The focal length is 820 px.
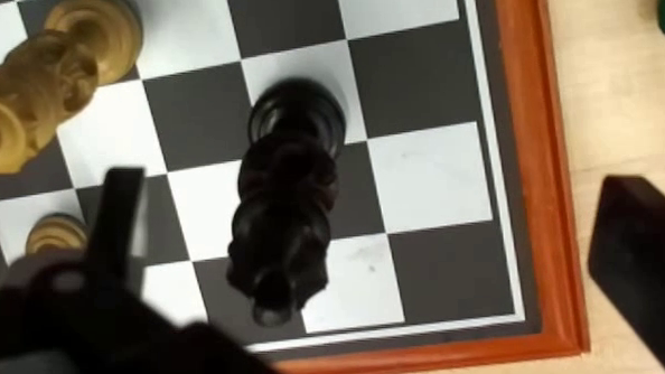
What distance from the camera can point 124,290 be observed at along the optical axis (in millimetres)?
113

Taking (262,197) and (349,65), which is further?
(349,65)

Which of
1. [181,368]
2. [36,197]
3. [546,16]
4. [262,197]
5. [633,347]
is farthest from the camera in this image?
[633,347]

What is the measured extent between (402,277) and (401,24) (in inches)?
4.06

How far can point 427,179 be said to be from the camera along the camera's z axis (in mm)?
321

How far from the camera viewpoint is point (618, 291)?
0.165m

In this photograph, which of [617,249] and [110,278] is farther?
[617,249]

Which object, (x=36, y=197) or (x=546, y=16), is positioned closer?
(x=546, y=16)

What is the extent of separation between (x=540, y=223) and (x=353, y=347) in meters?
0.092

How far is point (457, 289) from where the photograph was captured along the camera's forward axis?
34.0cm

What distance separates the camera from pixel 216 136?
0.315m

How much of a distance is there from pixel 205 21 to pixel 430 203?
11.1 centimetres

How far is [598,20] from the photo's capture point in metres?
0.312

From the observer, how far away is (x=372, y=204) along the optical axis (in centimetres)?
32.5

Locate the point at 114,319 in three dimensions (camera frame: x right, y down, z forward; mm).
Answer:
(-28, 17, 106)

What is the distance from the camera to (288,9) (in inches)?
11.57

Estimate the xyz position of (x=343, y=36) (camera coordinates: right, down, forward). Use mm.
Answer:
(4, -55, 298)

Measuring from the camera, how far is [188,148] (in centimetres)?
31.7

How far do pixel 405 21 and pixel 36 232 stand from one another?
6.69 inches

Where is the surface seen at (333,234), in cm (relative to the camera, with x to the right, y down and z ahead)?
(0.0, 1.9, 33.1)

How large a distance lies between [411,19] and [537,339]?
14.3 cm

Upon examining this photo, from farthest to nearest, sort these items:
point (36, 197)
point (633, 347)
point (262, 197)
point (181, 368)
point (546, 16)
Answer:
point (633, 347) > point (36, 197) > point (546, 16) > point (262, 197) > point (181, 368)

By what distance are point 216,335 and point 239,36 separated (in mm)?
215
